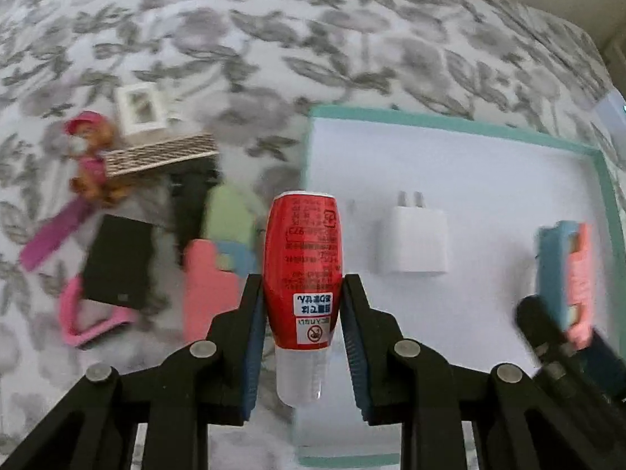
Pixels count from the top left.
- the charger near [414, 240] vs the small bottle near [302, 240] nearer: small bottle
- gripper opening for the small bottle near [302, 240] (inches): 1
